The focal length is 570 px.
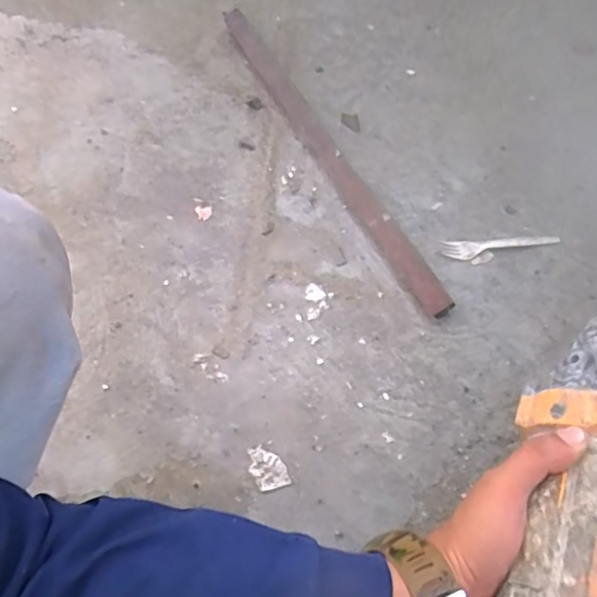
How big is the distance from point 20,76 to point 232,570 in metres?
0.824

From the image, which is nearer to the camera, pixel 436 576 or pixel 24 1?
pixel 436 576

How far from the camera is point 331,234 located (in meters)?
0.712

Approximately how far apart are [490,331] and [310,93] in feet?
1.365

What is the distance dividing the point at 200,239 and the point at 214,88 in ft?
0.822

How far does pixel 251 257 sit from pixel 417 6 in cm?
50.6

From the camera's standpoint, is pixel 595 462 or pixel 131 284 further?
pixel 131 284

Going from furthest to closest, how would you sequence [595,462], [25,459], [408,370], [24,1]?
1. [24,1]
2. [408,370]
3. [595,462]
4. [25,459]

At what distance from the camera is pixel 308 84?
2.680ft

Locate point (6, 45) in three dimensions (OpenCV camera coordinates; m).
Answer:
(-0.440, -0.381, 0.862)

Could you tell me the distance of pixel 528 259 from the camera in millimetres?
677

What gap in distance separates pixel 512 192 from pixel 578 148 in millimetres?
119

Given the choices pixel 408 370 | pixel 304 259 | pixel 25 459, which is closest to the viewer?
pixel 25 459

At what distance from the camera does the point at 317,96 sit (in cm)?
80.5

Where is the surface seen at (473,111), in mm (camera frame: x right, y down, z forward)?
(242, -259, 789)

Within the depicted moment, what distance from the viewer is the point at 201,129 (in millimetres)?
798

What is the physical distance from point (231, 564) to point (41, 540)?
0.092 meters

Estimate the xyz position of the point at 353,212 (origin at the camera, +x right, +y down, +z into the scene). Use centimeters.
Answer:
(6.9, -10.8, 71.9)

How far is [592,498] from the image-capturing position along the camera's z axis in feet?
1.004

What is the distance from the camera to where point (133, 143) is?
79.0 cm

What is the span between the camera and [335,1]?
888 millimetres

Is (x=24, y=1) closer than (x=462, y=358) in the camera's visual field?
No

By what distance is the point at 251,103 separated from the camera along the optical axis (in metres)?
0.806
